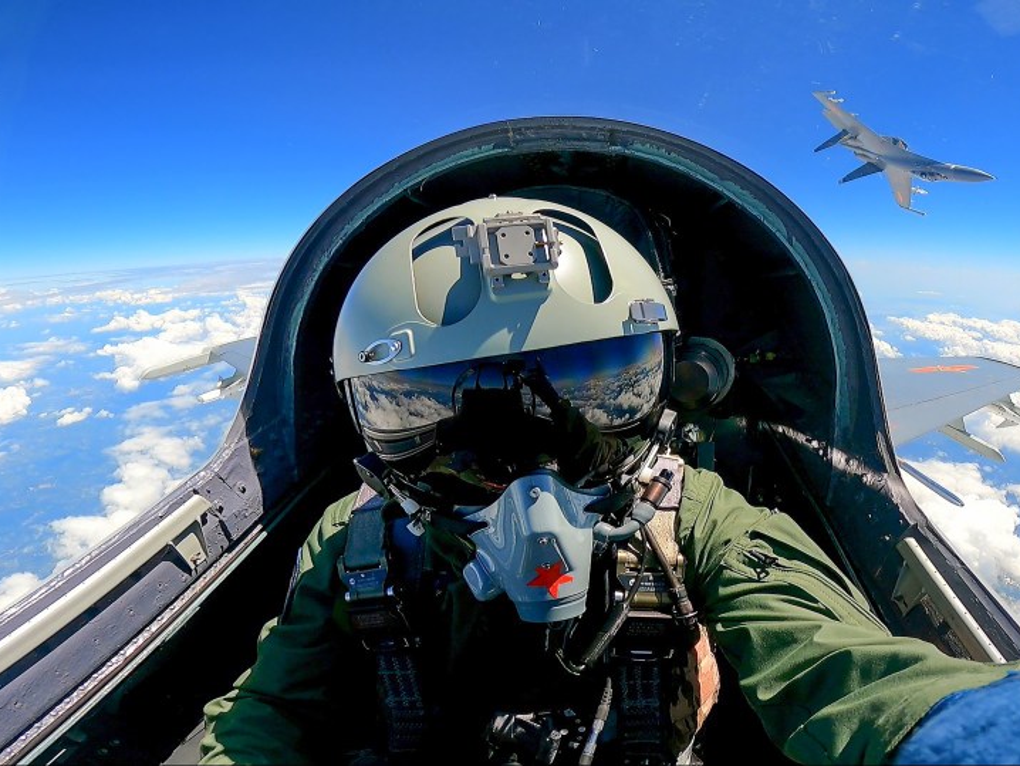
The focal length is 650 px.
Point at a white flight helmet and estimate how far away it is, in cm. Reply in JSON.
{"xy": [505, 341], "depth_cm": 46.9}
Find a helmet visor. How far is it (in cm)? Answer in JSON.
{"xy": [526, 375], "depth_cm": 47.5}
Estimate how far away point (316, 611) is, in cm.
51.5
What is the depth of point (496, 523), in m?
0.47
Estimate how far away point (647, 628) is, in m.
0.50
